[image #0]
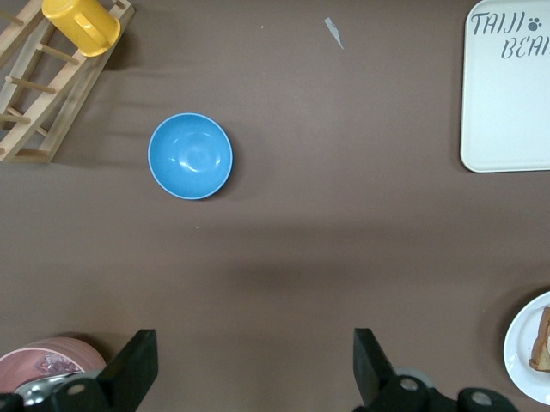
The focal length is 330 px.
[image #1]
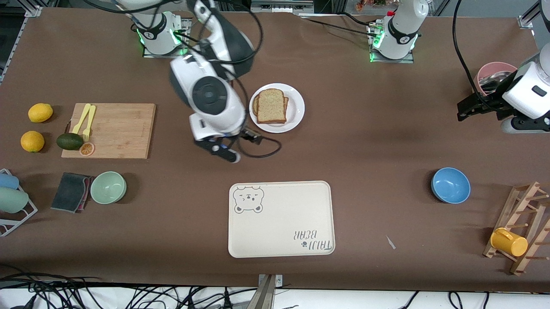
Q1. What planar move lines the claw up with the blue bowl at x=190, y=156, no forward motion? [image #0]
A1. 138 mm to the left; 117 mm up.

